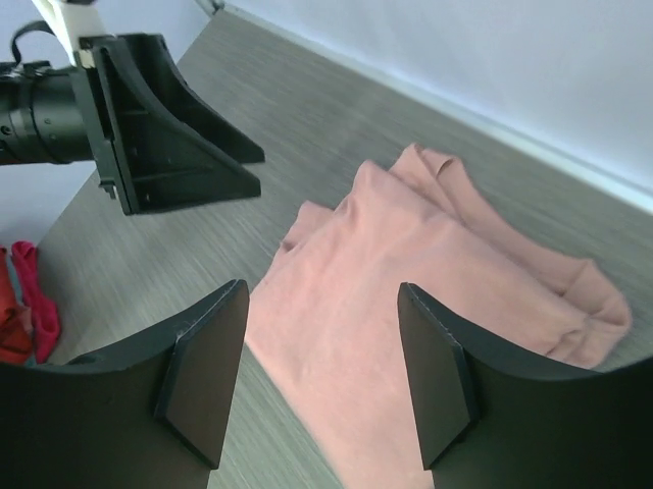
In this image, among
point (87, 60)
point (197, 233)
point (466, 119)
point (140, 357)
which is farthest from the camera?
point (197, 233)

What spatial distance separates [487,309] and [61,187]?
685mm

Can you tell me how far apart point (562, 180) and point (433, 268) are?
0.396 ft

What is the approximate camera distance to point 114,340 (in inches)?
18.92

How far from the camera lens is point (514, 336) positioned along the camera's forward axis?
257 mm

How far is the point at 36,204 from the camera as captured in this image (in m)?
0.651

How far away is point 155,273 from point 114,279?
78mm

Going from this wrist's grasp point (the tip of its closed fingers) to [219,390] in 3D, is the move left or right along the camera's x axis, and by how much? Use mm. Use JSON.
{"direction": "left", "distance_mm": 28}

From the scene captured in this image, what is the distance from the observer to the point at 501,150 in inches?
13.03

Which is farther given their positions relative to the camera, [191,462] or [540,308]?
[540,308]

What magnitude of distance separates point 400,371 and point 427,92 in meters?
0.261

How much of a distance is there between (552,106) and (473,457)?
0.931 feet

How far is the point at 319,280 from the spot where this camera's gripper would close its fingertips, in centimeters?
21.4

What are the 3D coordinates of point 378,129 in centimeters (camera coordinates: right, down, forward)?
(5.0, -11.3, 39.6)

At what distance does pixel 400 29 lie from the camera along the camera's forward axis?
13.24 inches

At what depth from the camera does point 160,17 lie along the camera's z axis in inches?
24.34

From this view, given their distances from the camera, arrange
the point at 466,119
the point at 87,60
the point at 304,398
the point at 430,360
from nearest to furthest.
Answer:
the point at 430,360 → the point at 87,60 → the point at 304,398 → the point at 466,119

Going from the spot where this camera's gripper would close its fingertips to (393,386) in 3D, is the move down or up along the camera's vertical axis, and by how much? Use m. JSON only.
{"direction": "down", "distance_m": 0.083}

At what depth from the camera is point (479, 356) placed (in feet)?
0.259

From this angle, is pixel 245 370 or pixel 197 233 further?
pixel 197 233

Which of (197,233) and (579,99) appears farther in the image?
(197,233)

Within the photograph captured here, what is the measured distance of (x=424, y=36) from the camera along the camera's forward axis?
0.319 metres

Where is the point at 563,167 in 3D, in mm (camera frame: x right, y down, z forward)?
(181, -59, 304)

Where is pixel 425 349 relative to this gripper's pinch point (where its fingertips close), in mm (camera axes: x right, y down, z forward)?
(29, 11, -41)

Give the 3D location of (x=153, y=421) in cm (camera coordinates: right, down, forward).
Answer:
(-3.1, 3.2, 7.1)

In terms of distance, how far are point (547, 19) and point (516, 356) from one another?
0.731 ft

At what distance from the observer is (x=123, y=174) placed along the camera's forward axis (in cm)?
23.6
